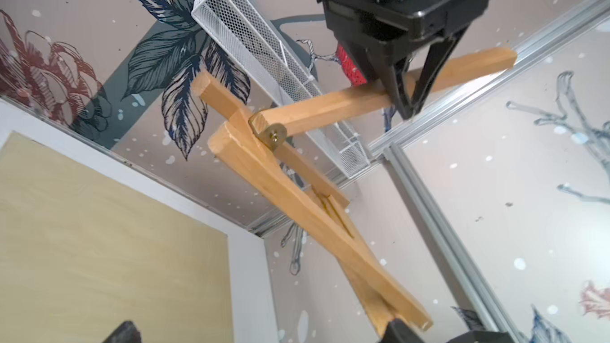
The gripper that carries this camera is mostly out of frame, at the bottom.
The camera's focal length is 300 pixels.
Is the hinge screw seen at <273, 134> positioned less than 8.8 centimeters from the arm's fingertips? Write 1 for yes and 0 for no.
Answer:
0
